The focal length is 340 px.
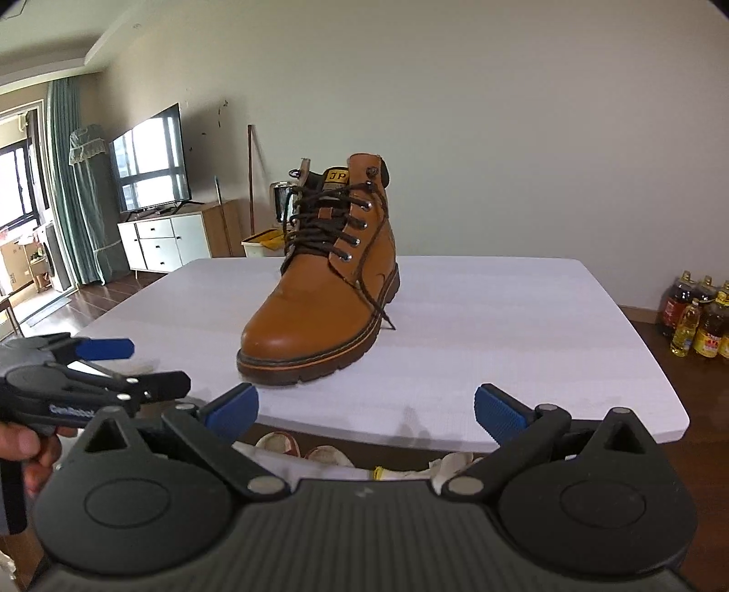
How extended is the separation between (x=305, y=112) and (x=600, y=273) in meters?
1.759

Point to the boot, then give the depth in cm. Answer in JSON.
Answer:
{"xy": [319, 296], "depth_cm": 31.3}

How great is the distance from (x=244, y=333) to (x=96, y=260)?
11.345ft

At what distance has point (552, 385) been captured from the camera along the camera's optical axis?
0.249 meters

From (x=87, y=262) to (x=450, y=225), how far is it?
11.221 feet

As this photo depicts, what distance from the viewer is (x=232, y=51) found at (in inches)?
61.10

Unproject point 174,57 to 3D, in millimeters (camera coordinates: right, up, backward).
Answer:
(-1452, 1906, -1688)

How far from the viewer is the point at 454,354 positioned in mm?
308

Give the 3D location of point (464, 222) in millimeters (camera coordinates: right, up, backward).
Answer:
(476, 434, -1588)

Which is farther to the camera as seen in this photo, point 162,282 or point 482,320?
point 162,282

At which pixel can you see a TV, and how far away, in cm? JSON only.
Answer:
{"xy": [153, 160], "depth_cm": 204.1}

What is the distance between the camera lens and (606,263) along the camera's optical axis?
4.413 ft

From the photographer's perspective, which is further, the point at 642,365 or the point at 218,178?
the point at 218,178

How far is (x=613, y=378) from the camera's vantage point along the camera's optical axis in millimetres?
238

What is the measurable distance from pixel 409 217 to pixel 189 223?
55.51 inches

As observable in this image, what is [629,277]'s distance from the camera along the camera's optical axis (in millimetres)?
1306

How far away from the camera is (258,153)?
185.0 cm

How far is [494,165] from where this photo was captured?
1389 mm

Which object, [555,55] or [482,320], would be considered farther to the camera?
[555,55]
